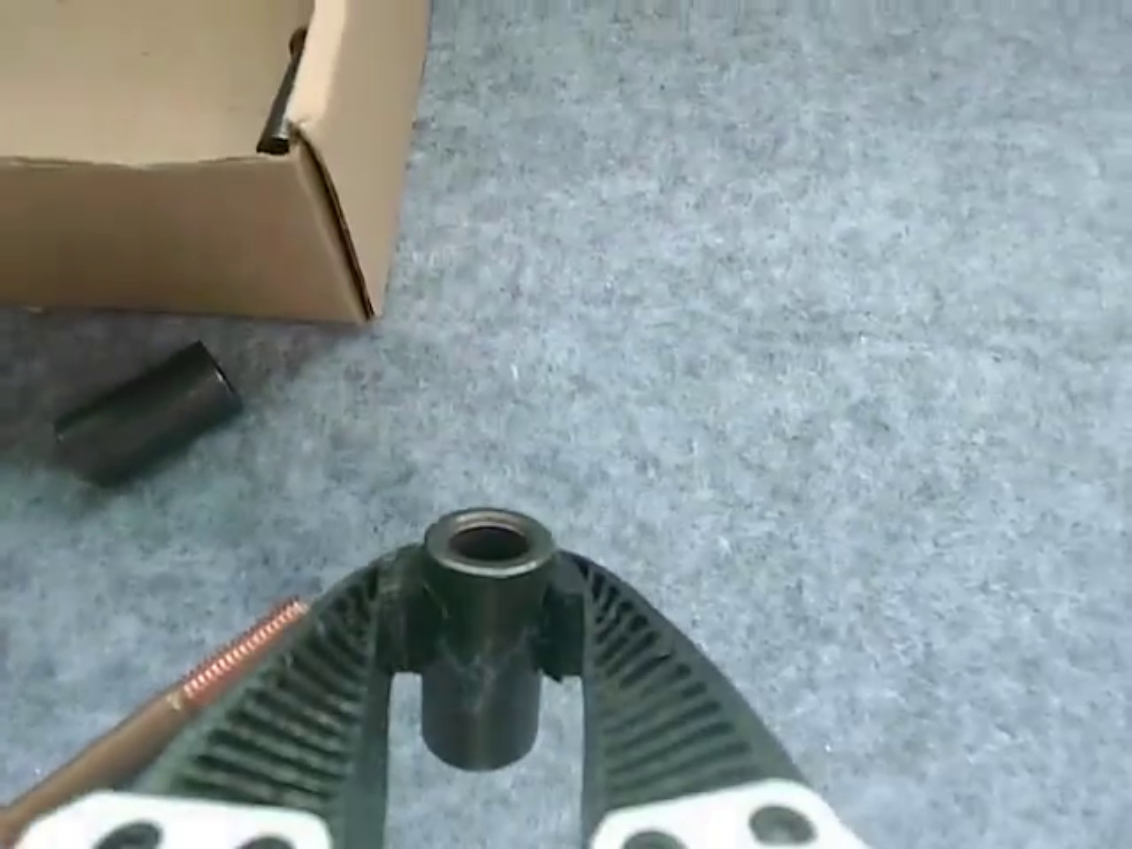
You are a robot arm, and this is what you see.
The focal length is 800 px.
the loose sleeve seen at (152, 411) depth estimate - 0.171 metres
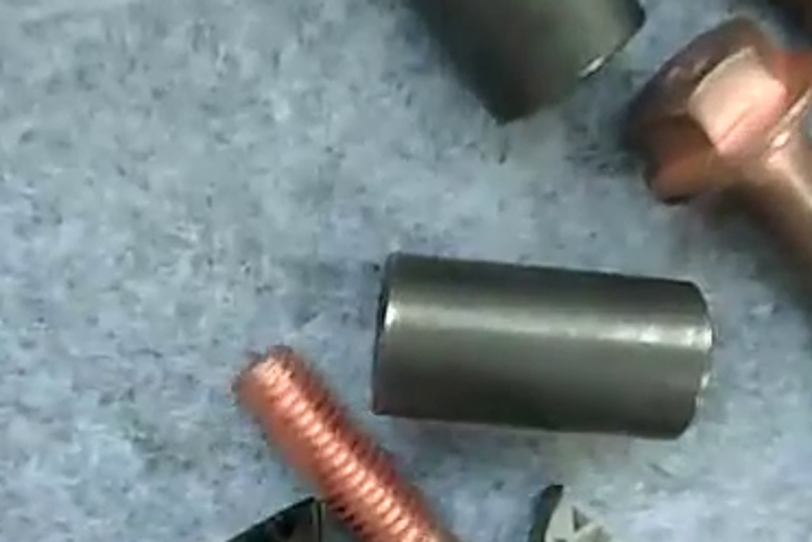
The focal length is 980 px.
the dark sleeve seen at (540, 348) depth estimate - 0.098 metres
